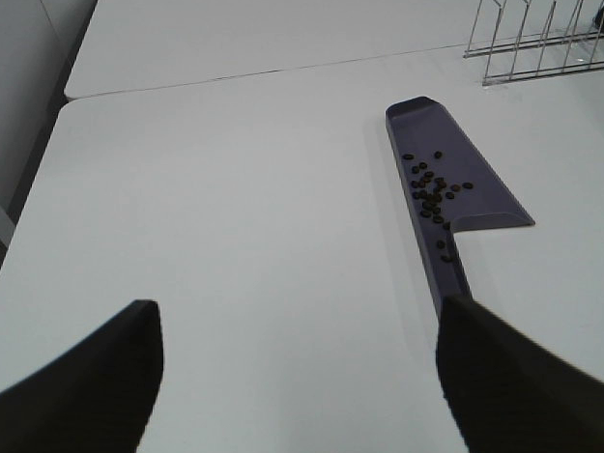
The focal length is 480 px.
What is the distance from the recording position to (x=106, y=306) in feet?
1.398

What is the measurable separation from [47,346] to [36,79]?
470 mm

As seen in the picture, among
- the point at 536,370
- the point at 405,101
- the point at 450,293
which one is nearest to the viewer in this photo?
the point at 536,370

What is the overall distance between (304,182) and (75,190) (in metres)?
0.251

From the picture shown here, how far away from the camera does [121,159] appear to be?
1.799 feet

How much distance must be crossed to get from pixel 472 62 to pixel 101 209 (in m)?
0.482

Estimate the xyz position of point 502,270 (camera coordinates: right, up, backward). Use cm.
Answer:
(17.2, -3.8, -41.7)

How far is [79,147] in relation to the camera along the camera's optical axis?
0.568 metres

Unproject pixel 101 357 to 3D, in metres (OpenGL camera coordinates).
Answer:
(-0.037, -0.024, -0.089)

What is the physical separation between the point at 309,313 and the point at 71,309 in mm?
212

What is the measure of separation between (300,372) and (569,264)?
0.249 meters

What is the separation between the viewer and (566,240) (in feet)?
1.420

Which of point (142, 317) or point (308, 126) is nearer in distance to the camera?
point (142, 317)

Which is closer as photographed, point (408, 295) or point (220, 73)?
point (408, 295)

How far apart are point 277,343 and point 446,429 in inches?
5.44

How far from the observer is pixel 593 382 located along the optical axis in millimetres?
81

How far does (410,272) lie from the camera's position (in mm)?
424

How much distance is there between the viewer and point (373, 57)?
0.638 metres

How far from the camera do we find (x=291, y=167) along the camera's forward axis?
51.8 cm

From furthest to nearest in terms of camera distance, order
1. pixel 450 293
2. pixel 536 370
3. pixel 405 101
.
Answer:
pixel 405 101, pixel 450 293, pixel 536 370

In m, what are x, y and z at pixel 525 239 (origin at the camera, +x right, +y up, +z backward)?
(0.201, -0.011, -0.436)

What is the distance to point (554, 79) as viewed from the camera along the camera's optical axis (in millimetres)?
574

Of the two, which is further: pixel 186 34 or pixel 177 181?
pixel 186 34
